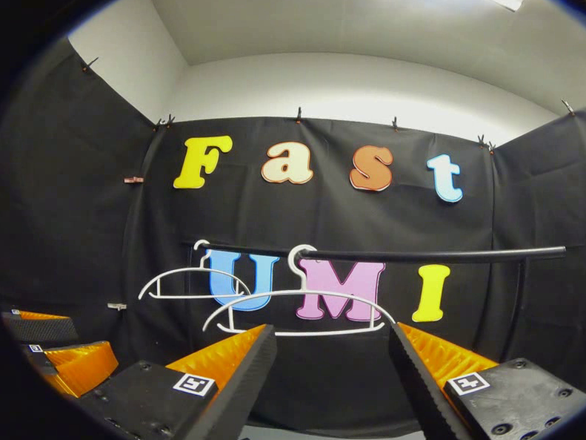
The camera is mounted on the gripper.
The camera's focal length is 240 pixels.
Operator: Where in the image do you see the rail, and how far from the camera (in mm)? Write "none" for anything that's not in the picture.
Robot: (427, 257), 281 millimeters
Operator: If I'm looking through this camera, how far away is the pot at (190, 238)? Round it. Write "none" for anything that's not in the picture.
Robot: none
